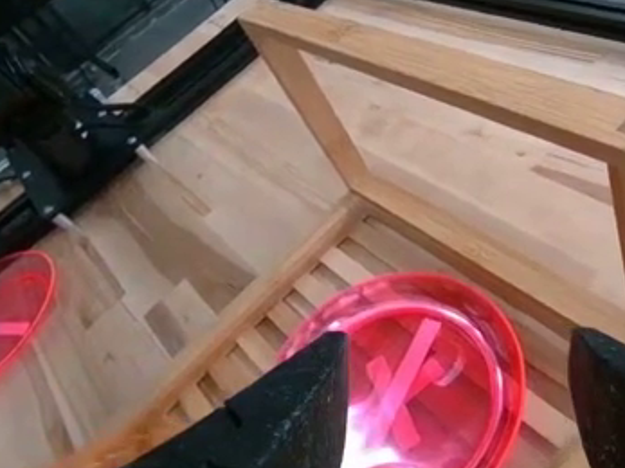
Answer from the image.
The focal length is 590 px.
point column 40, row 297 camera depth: 58.7 cm.
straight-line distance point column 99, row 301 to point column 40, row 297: 8.3 cm.
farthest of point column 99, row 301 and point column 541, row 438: Point column 99, row 301.
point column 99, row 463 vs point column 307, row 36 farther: Point column 99, row 463.
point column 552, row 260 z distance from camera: 34.2 cm.
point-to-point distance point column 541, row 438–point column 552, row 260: 11.3 cm.
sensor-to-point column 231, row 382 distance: 40.4 cm.
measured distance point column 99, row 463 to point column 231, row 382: 9.9 cm.
